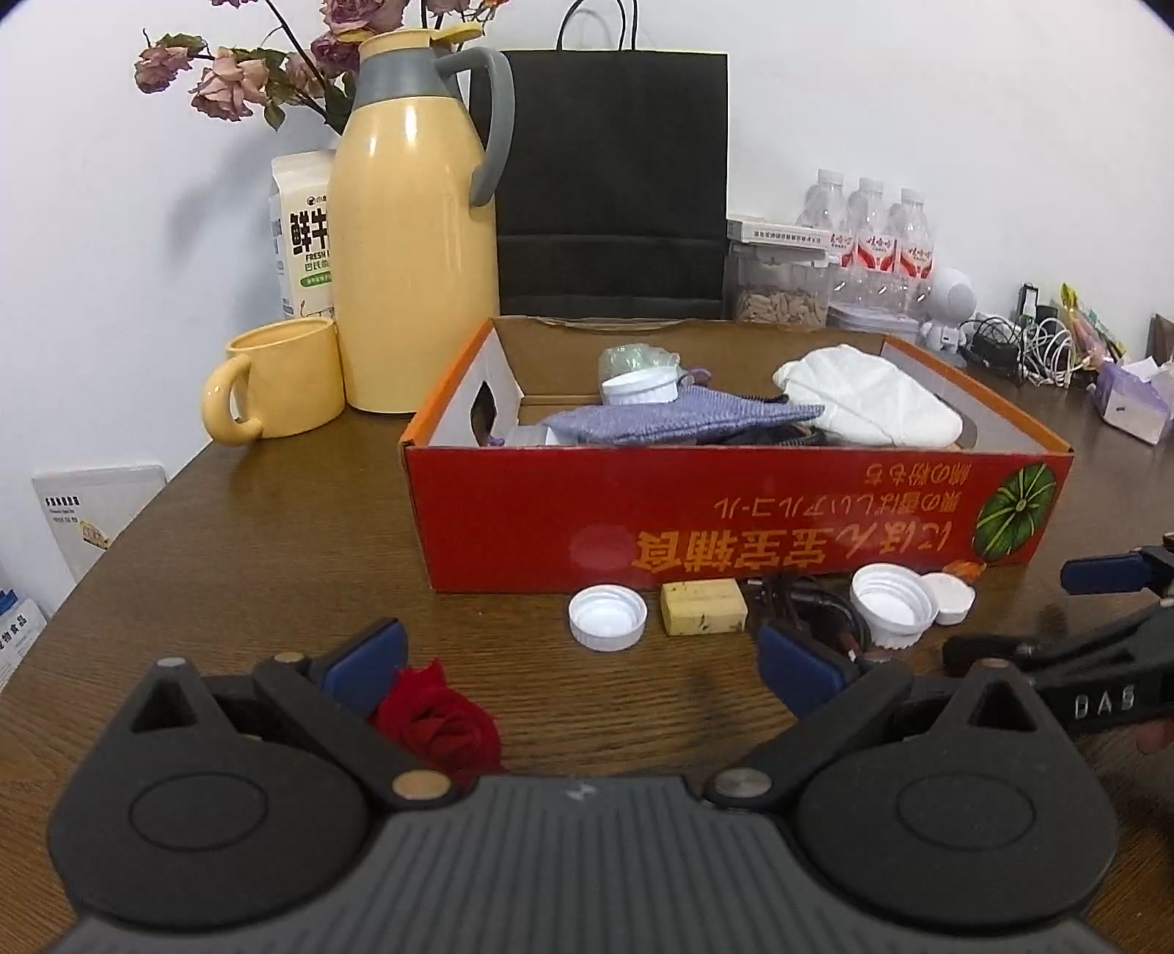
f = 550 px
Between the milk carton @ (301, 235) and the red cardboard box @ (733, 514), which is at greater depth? The milk carton.
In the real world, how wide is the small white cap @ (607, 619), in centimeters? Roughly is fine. About 3 cm.
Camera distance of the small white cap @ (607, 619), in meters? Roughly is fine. About 0.21 m.
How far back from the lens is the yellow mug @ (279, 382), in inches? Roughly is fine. About 14 in.
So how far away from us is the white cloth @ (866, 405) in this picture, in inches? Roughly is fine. About 10 in.
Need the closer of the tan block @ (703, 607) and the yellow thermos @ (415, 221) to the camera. The tan block.
